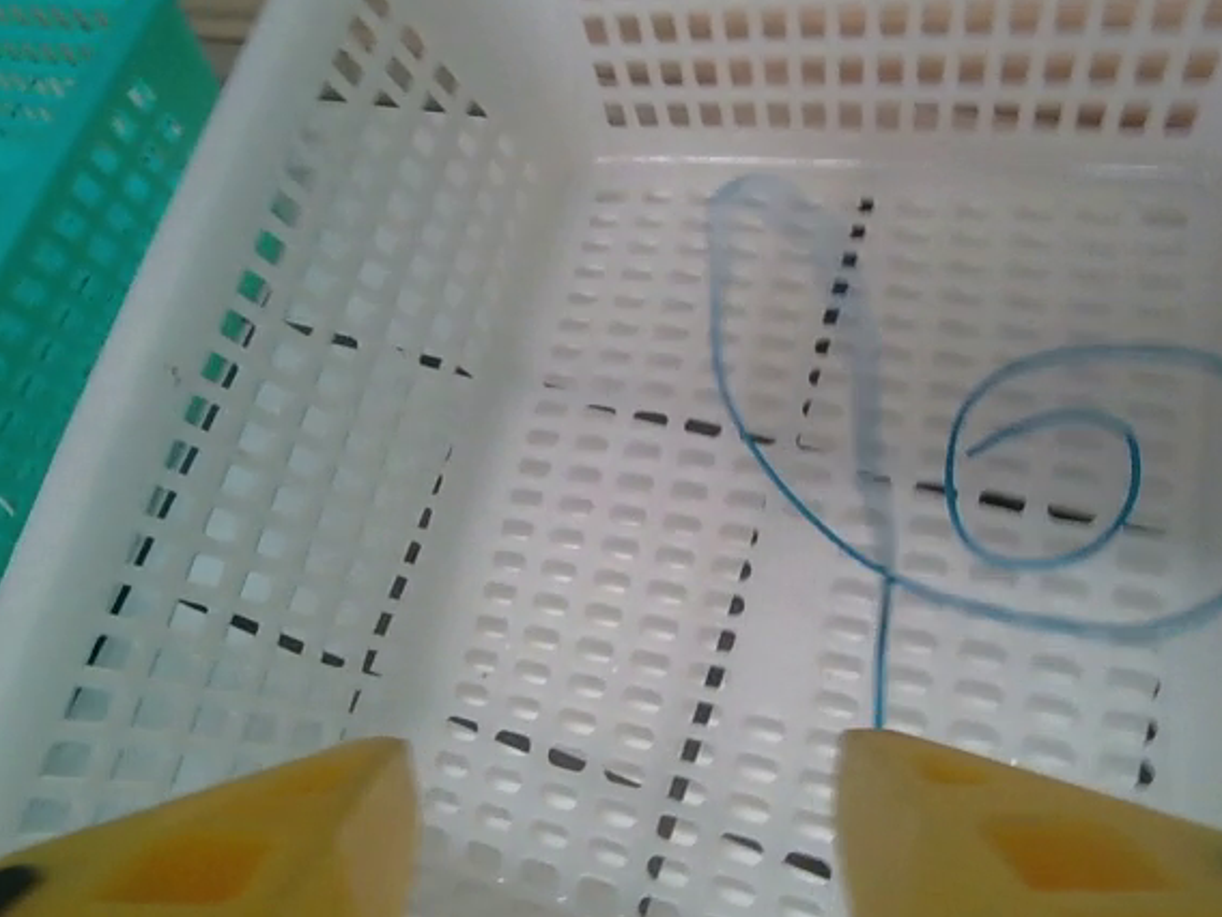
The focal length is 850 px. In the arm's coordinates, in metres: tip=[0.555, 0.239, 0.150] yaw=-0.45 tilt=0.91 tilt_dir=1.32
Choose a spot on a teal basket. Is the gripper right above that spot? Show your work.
Teal basket: pixel (102, 85)
Going straight down, the gripper lands at: (759, 813)
Offset right in the picture ≈ -0.136 m
Offset up in the picture ≈ 0.169 m
Picture right, in the arm's axes = (cos(yaw), sin(yaw)) = (cos(-0.45), sin(-0.45)) = (0.900, -0.435)
Picture up, in the arm's axes = (-sin(yaw), cos(yaw)) = (0.435, 0.900)
Move = offset right × picture right + offset up × picture up = -0.136 × (0.900, -0.435) + 0.169 × (0.435, 0.900) = (-0.049, 0.211) m
New position = tip + move = (0.555, 0.239) + (-0.049, 0.211) = (0.506, 0.450) m
Length of the move = √((-0.049)² + 0.211²) = 0.217 m
Lined up (within 0.02 m)? 0.217 ≥ 0.02, so no
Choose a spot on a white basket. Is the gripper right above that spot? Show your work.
White basket: pixel (403, 472)
Going straight down, the gripper lands at: (759, 813)
Offset right in the picture ≈ -0.086 m
Offset up in the picture ≈ 0.087 m
Picture right, in the arm's axes = (cos(yaw), sin(yaw)) = (cos(-0.45), sin(-0.45)) = (0.900, -0.435)
Picture up, in the arm's axes = (-sin(yaw), cos(yaw)) = (0.435, 0.900)
Move = offset right × picture right + offset up × picture up = -0.086 × (0.900, -0.435) + 0.087 × (0.435, 0.900) = (-0.040, 0.116) m
New position = tip + move = (0.555, 0.239) + (-0.040, 0.116) = (0.515, 0.355) m
Length of the move = √((-0.040)² + 0.116²) = 0.123 m
Lined up (within 0.02 m)? 0.123 ≥ 0.02, so no
